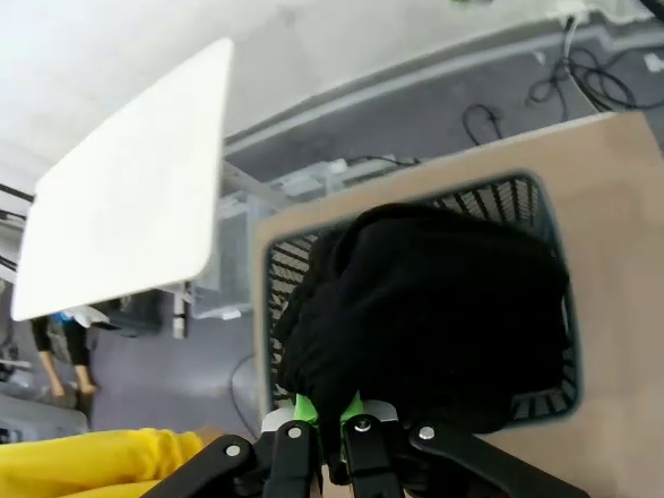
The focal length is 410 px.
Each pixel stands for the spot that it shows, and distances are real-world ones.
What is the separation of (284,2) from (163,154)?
805mm

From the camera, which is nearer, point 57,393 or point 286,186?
point 286,186

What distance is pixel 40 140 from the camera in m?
1.83

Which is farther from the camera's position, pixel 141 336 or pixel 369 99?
pixel 141 336

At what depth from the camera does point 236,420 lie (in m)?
1.66

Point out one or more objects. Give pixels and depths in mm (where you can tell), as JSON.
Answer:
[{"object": "black garment", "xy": [429, 314]}, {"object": "basket", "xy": [533, 194], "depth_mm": 350}]

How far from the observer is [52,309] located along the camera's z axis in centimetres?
101.7

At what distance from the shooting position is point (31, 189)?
231.4 centimetres

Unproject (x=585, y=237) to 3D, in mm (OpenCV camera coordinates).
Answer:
(287, -15, 403)

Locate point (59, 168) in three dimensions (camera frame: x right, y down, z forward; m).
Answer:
(-1.003, -0.305, 1.256)

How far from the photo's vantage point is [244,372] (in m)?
1.70

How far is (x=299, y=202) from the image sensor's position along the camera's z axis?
1.77 metres

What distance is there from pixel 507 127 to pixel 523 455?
127.8cm

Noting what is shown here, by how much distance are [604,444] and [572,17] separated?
1.52 metres

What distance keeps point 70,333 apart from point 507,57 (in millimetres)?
2930

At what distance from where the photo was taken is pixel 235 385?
1.71 meters

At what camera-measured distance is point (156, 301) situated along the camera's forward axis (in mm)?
2091

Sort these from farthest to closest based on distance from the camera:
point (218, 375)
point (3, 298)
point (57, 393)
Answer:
point (3, 298) > point (57, 393) > point (218, 375)
